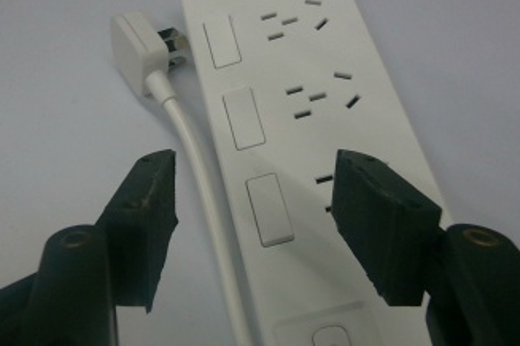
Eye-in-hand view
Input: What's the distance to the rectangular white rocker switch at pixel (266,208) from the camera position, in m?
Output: about 0.146 metres
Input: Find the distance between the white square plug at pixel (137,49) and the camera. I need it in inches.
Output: about 6.6 inches
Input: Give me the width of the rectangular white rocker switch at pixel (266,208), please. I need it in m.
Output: about 0.014 metres
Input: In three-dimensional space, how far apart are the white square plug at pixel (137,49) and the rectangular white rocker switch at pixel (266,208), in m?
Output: about 0.098 metres
